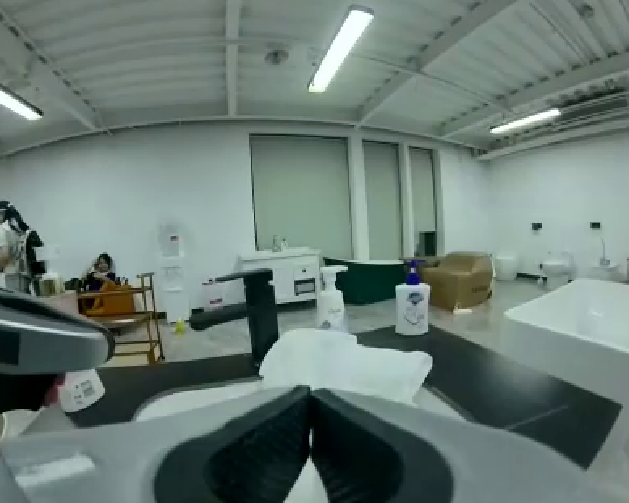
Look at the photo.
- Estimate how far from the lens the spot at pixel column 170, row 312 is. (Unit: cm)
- 274.6 centimetres
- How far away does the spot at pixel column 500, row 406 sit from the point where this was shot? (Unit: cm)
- 24.9 centimetres
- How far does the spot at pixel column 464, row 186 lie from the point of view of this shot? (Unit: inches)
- 174.4 inches
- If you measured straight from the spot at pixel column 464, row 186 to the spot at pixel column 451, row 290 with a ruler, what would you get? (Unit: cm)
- 281.2 centimetres
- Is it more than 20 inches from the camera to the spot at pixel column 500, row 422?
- no
